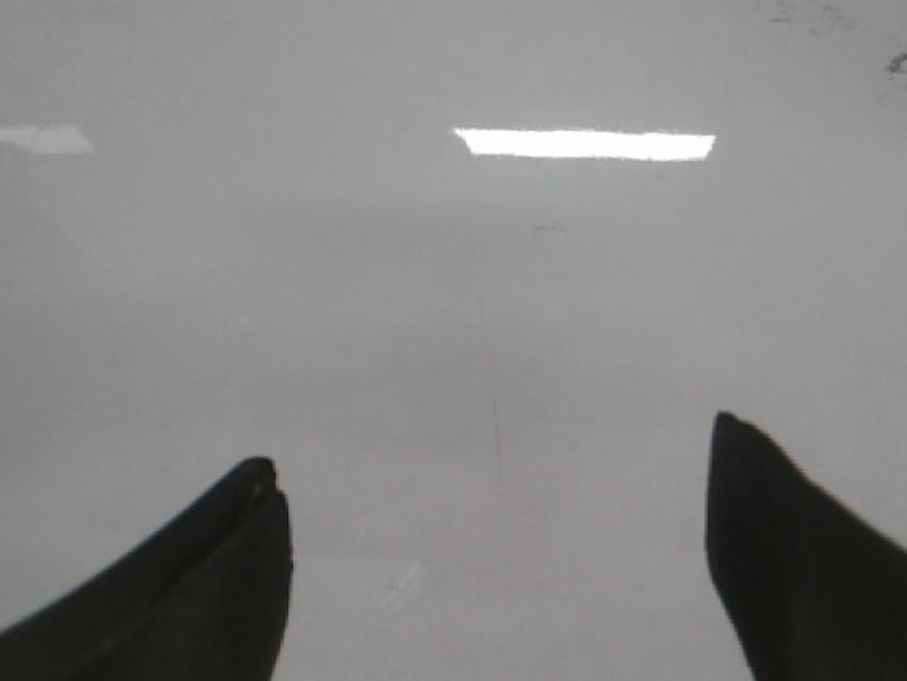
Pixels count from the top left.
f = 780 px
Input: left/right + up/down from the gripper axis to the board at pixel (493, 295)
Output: 0.2 centimetres left, 5.1 centimetres down
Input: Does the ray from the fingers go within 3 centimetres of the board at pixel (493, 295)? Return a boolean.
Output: false
